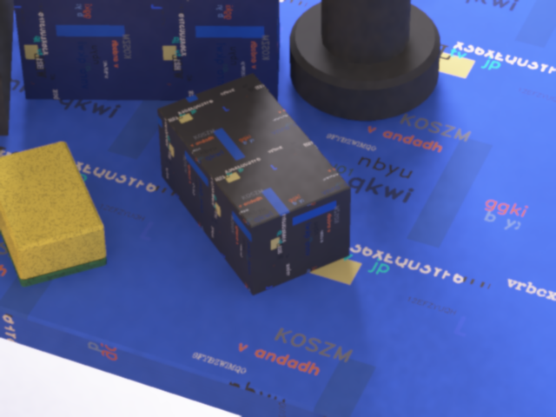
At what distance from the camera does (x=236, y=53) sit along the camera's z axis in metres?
1.405

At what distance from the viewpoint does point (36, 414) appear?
203.3 centimetres

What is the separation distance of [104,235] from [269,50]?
17.0 cm

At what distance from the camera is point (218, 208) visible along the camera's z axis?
1304 millimetres

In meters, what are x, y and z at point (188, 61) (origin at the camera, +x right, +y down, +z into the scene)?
(-0.059, -0.098, 1.411)

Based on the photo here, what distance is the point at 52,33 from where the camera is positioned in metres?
1.397

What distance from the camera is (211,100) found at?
134.5cm

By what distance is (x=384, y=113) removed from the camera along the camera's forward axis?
1411mm

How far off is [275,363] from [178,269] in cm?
9.9

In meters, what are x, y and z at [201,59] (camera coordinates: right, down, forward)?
(-0.051, -0.099, 1.409)

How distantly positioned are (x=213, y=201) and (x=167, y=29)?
5.70 inches

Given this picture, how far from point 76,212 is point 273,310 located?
13.6 centimetres

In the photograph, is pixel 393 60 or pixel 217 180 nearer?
pixel 217 180

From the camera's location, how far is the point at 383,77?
1.398m

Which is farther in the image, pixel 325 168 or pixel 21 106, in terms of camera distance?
pixel 21 106

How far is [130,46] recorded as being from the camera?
1.403 metres
